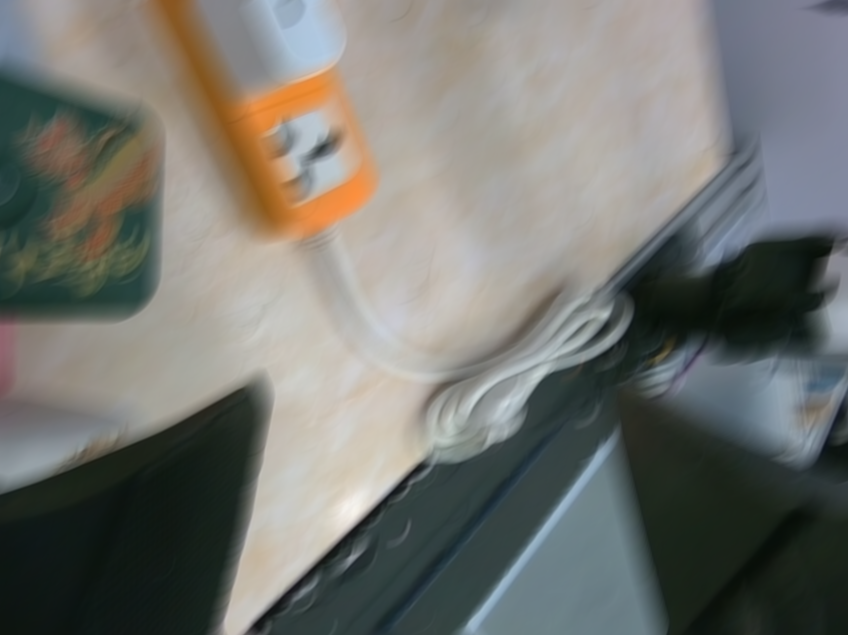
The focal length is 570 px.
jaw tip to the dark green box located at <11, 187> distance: 11.0 centimetres
